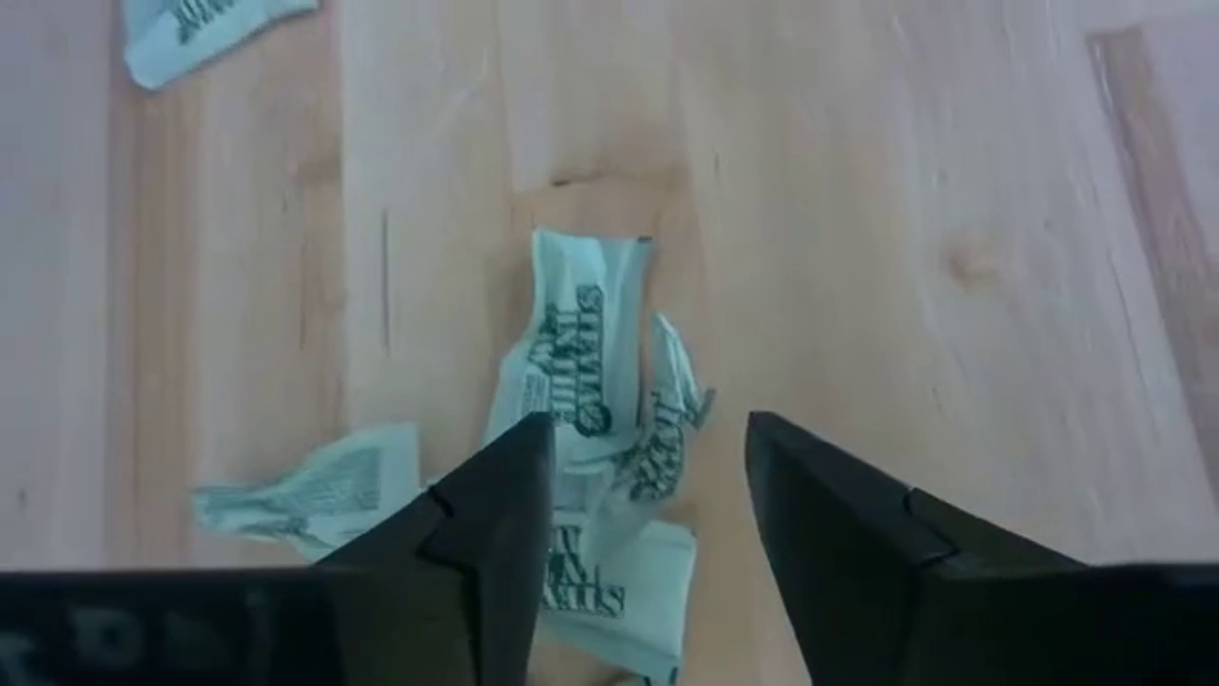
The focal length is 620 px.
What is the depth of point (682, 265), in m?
0.140
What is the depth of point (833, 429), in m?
0.129
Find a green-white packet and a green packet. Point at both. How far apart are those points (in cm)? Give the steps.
Green-white packet: at (353, 484), depth ≈ 14.2 cm
Green packet: at (568, 368), depth ≈ 13.7 cm
Offset across the image ≈ 5.6 cm
Depth offset = 14.2 - 13.7 = 0.5 cm
Straight-line distance = √(offset across the image² + depth offset²) = √(5.6² + 0.5²) = 5.6 cm
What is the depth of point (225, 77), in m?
0.175
